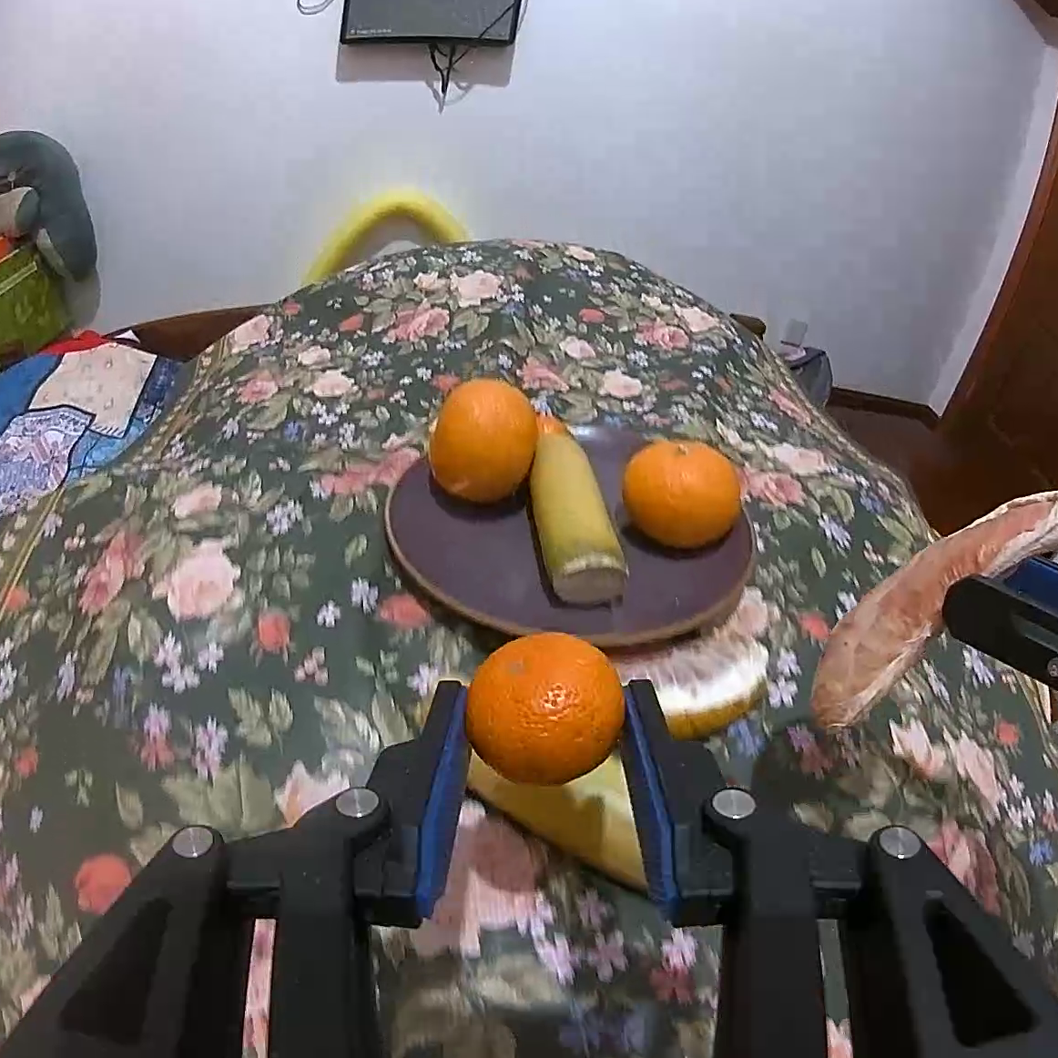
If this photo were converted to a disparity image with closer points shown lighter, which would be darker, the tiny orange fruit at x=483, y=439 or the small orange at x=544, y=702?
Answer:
The tiny orange fruit
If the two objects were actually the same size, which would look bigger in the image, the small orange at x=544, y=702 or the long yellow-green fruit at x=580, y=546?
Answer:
The small orange
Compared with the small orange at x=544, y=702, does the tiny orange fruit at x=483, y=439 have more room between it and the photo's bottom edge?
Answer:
Yes
